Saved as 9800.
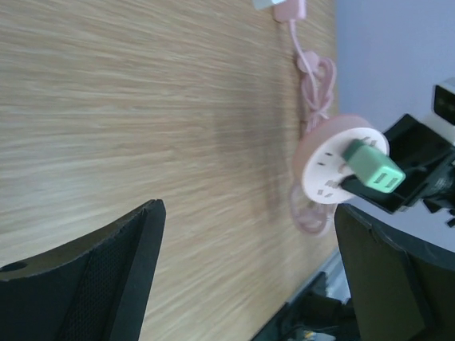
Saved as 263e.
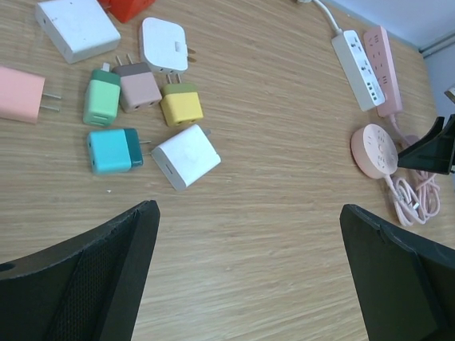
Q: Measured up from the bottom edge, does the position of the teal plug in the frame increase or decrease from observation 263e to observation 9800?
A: Decrease
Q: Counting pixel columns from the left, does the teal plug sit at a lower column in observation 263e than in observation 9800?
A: Yes
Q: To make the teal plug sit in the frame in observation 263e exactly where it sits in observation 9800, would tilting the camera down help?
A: No
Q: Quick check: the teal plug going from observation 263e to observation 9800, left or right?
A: Right
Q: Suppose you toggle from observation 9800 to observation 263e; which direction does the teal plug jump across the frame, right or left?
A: Left
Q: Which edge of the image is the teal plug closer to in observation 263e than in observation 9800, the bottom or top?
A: Top
